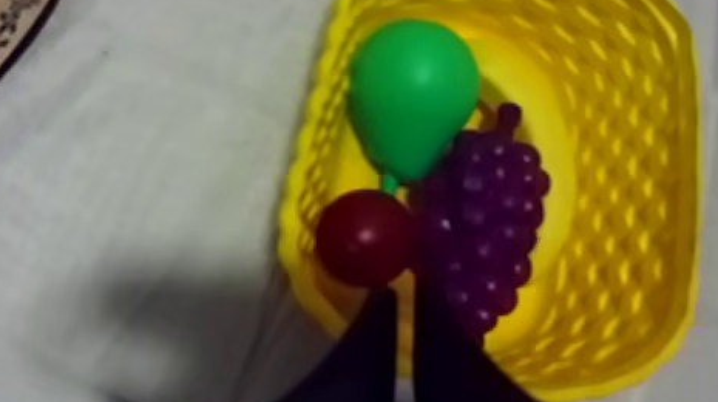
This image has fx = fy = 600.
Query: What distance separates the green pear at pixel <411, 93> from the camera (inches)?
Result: Approx. 10.7 inches
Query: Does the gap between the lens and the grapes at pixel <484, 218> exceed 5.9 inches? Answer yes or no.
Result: Yes
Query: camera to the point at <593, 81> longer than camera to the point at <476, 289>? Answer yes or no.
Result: Yes
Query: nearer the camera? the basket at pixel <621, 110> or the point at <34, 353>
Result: The point at <34, 353>
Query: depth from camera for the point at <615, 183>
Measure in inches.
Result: Approx. 11.7 inches
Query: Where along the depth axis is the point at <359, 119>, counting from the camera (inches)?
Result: Approx. 11.5 inches
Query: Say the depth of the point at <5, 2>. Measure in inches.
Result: Approx. 11.2 inches
